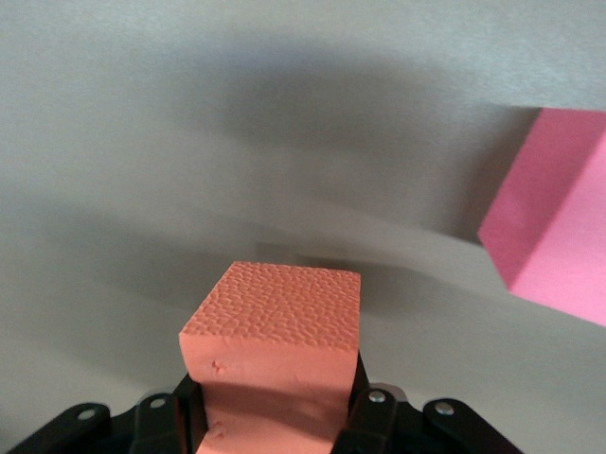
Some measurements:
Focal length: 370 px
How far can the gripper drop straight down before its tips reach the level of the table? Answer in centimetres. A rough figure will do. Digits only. 5
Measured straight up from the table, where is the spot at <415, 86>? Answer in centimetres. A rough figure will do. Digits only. 0
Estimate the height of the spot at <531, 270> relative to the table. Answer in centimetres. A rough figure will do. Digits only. 5
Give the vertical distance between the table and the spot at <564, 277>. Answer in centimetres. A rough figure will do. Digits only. 6
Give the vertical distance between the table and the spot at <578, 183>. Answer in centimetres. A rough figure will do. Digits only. 5
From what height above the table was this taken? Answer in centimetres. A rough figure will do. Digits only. 17
